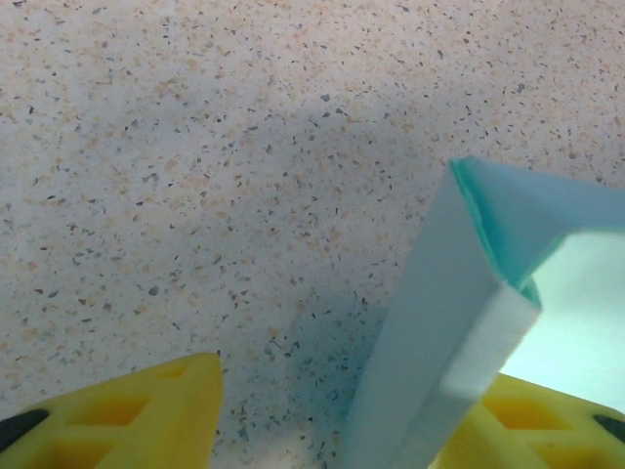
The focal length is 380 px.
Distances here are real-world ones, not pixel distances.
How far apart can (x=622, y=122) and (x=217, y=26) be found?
220mm

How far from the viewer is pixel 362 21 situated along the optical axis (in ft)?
0.63

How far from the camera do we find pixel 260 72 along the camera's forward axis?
6.72 inches

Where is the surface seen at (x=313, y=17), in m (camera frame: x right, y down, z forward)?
(0.001, -0.108, 0.187)

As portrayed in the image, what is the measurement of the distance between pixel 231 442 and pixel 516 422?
9.0 cm

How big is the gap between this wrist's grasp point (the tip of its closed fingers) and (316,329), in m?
0.05

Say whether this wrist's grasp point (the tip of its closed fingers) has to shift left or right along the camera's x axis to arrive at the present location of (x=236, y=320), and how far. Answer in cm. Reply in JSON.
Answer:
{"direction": "left", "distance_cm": 2.8}

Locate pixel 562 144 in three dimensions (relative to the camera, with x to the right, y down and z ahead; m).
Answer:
(0.128, -0.046, 0.193)

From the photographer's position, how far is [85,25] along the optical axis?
161 mm

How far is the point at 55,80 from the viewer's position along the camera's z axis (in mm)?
151

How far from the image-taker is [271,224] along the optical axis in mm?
150

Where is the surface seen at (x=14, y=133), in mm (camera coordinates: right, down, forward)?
(-112, -38, 141)

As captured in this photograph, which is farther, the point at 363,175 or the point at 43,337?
the point at 363,175

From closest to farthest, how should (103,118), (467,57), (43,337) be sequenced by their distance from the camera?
(43,337) < (103,118) < (467,57)

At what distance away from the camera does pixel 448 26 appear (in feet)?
0.67

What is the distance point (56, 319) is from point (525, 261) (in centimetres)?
13.8

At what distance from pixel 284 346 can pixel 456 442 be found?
78 millimetres

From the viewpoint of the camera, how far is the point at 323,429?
130 mm

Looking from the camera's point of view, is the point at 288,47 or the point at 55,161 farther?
the point at 288,47

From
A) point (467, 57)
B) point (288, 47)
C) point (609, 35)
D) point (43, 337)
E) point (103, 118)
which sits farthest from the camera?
point (609, 35)

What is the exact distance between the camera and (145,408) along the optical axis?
0.07 meters

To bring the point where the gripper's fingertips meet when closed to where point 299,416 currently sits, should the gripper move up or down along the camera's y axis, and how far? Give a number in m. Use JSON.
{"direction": "down", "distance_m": 0.028}

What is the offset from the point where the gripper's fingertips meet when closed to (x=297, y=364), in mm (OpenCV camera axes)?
(-7, 12, 42)

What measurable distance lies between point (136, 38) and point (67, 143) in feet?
0.19

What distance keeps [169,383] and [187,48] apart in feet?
0.49

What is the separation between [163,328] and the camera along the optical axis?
0.13 meters

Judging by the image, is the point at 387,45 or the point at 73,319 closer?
the point at 73,319
